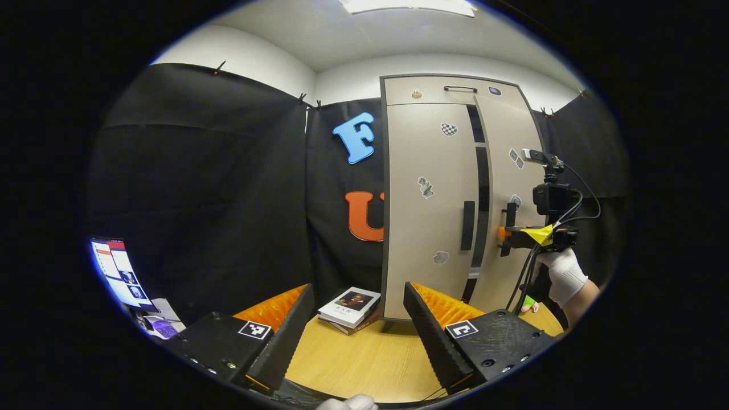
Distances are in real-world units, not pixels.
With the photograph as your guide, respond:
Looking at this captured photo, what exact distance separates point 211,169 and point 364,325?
0.960m

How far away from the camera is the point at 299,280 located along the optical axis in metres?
0.944

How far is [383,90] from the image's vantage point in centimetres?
47.4

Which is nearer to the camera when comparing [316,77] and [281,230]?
[281,230]

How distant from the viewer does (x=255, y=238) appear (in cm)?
73.6

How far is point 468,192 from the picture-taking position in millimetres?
430

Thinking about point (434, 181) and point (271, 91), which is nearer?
point (434, 181)

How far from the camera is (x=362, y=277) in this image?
103.2cm

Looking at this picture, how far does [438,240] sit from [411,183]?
19.5cm

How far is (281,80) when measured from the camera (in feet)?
3.500

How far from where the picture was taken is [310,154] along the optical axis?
102.9 cm

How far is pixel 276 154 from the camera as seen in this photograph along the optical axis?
0.830m

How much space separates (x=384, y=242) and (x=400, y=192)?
0.558 feet

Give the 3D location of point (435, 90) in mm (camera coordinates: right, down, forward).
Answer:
(226, -411, 424)

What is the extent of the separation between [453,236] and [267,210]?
0.797 m

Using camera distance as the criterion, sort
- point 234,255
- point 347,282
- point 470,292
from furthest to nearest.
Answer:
point 347,282 > point 234,255 > point 470,292

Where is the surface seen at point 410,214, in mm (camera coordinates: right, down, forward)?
(130, 24, 485)
